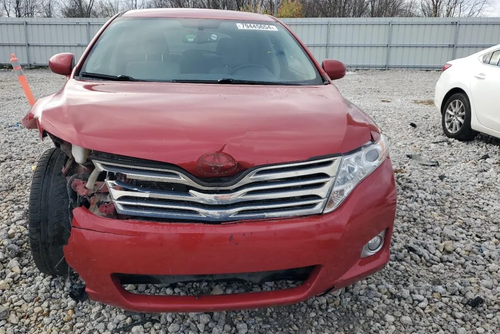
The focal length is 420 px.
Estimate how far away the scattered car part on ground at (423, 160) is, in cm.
491.0
